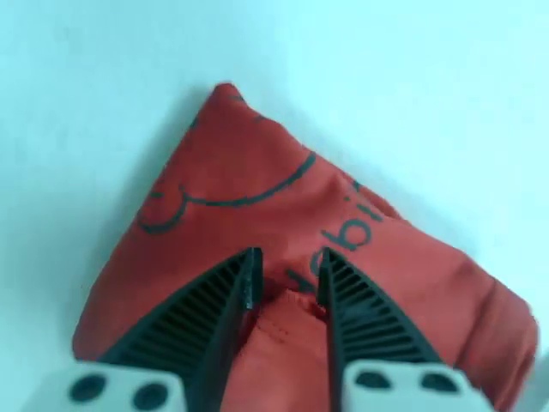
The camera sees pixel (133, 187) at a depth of 175 mm.
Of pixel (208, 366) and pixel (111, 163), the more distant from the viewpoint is pixel (111, 163).
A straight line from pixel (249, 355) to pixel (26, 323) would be 119 mm long.
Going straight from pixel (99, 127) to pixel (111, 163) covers 16 mm.
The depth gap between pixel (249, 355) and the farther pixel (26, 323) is 41 mm.
